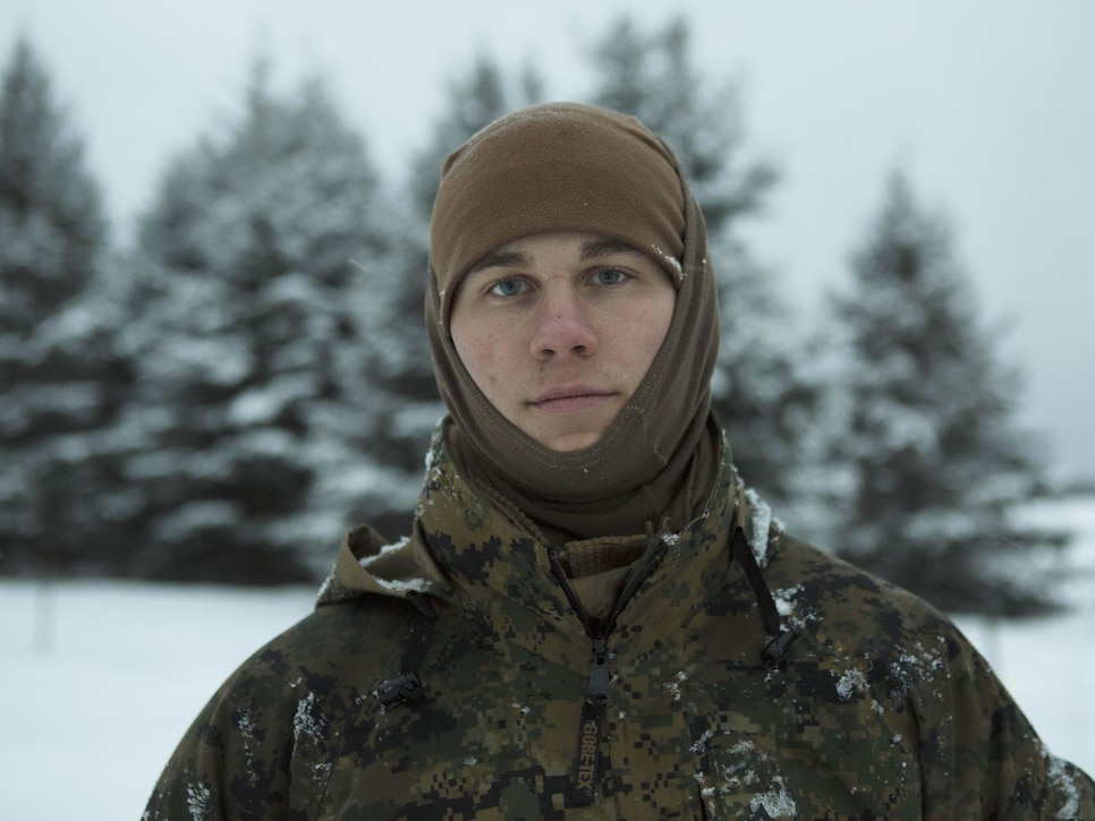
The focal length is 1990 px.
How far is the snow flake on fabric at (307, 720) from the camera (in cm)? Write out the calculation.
Opposite edges: (312, 692), (308, 737)
Actual size ≈ 2.6 cm
Apparent size = sqrt((312 - 308)^2 + (737 - 692)^2) = 45 px
Distance from the camera = focal length * actual size / apparent size = 1990 * 2.6 / 45 = 115.0 cm
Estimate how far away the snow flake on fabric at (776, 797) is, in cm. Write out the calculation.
Opposite edges: (752, 803), (795, 803)
Actual size ≈ 2.5 cm
Apparent size = 795 - 752 = 43 px
Distance from the camera = focal length * actual size / apparent size = 1990 * 2.5 / 43 = 115.7 cm
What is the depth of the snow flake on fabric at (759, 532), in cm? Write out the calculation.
Opposite edges: (755, 490), (763, 567)
Actual size ≈ 4.9 cm
Apparent size = sqrt((763 - 755)^2 + (567 - 490)^2) = 77 px
Distance from the camera = focal length * actual size / apparent size = 1990 * 4.9 / 77 = 126.6 cm
